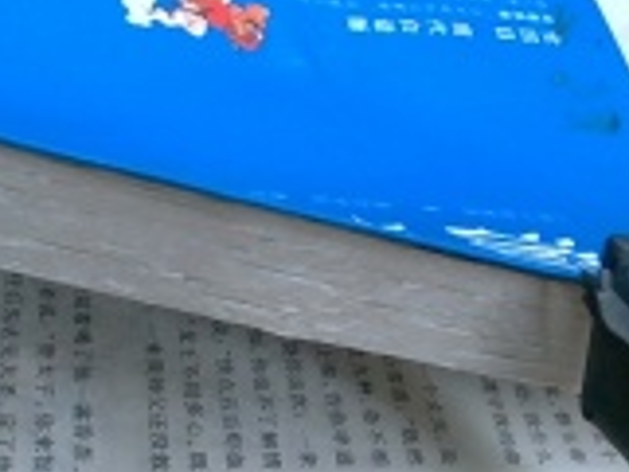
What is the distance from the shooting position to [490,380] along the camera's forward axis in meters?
0.191

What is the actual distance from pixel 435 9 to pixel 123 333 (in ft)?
0.362

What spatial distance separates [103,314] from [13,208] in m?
0.065

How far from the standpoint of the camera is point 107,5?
184 millimetres

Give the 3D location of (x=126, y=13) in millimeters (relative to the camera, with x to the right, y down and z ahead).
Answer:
(-42, -50, 185)

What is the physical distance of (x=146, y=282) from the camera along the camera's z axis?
0.103 meters

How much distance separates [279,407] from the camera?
17.3cm

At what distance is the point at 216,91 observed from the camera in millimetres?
178

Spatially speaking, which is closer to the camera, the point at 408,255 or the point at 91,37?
the point at 408,255

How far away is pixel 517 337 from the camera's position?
0.116m

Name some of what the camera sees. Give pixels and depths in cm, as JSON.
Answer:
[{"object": "printed page", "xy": [150, 438], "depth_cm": 16.3}]

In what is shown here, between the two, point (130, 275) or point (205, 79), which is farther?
point (205, 79)

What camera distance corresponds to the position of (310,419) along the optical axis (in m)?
0.174

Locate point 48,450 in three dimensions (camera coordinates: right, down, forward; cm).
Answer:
(-5.0, 4.1, 15.5)

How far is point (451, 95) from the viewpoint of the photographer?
0.197m

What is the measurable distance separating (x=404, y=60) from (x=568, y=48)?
4.5cm

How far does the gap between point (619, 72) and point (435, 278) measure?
0.132 metres
